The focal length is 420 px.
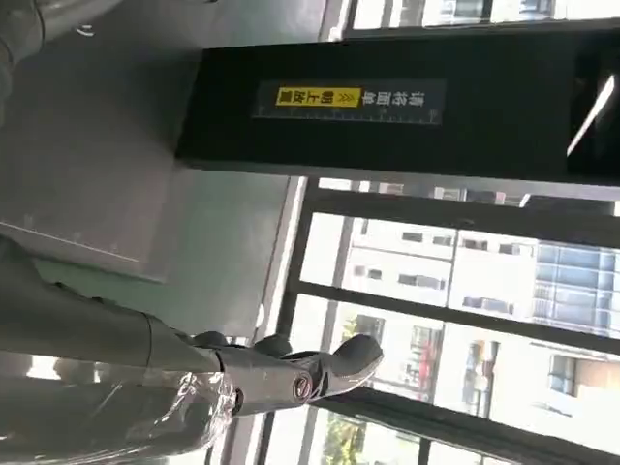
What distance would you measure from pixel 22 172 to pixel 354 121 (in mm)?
307

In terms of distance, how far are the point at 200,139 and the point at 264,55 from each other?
4.89 inches

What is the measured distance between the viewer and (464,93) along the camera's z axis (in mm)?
411

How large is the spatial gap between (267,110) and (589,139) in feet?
1.009

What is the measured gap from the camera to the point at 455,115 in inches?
16.10

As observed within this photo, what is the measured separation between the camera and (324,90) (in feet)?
1.496

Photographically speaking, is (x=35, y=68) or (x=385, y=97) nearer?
(x=35, y=68)

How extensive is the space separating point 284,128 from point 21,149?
252 mm

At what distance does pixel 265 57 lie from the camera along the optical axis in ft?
1.606

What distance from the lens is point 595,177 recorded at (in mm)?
365

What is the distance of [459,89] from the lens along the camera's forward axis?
0.413 meters

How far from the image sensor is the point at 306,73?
0.468m

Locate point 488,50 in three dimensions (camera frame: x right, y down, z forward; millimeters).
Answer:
(170, -174, 414)

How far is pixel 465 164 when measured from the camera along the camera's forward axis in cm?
39.6

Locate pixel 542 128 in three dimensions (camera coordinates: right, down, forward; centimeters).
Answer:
(20.5, -9.2, 38.5)

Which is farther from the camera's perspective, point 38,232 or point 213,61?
point 213,61

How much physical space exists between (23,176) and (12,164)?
14 millimetres

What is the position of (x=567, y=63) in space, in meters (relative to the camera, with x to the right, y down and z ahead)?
(0.229, -0.152, 0.391)

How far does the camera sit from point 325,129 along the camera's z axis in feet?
1.462

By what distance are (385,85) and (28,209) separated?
13.85 inches
